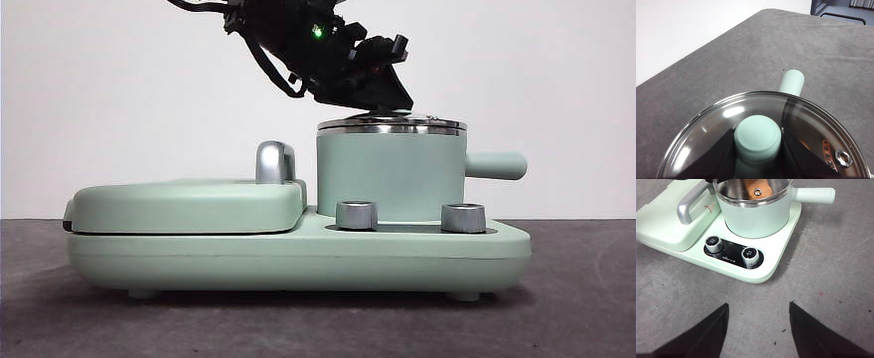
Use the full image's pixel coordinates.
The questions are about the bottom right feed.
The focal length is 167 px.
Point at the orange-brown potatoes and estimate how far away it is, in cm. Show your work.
Location: (754, 187)
Edges: (746, 189), (771, 189)
Span in pixels = 771 - 746 = 25 px
Actual span ≈ 5.2 cm
Depth = focal length * actual span / span in pixels = 167 * 5.2 / 25 = 34.7 cm
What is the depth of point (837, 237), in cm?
41.3
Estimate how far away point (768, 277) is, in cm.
32.5
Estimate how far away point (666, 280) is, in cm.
39.0
